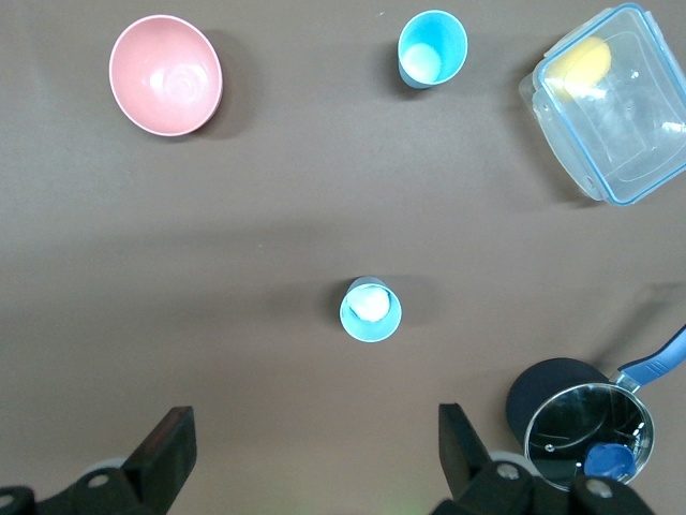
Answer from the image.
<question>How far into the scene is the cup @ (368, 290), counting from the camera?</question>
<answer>Approx. 568 millimetres</answer>
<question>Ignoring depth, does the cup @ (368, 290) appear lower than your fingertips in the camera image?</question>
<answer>No</answer>
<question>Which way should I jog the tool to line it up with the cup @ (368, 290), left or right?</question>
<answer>Right</answer>
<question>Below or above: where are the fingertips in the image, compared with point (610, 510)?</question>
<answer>Above</answer>
